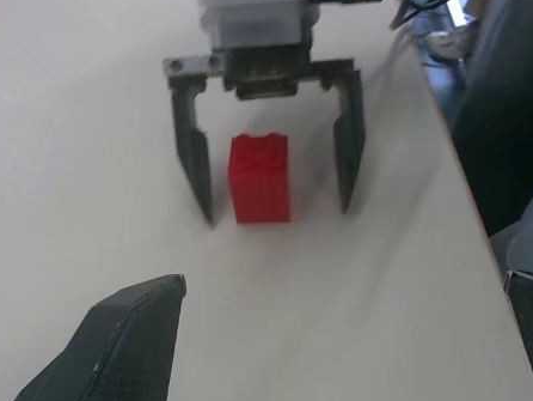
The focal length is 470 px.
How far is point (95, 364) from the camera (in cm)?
6.3
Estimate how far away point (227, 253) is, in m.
0.249
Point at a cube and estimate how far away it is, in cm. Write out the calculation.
Pixel: (261, 177)
Opposite edges: (257, 136), (260, 223)
Span in pixels = sqrt((260 - 257)^2 + (223 - 136)^2) = 87 px
Physical span ≈ 4.6 cm
Depth = focal length * physical span / span in pixels = 470 * 4.6 / 87 = 24.9 cm
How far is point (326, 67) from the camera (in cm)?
23.4
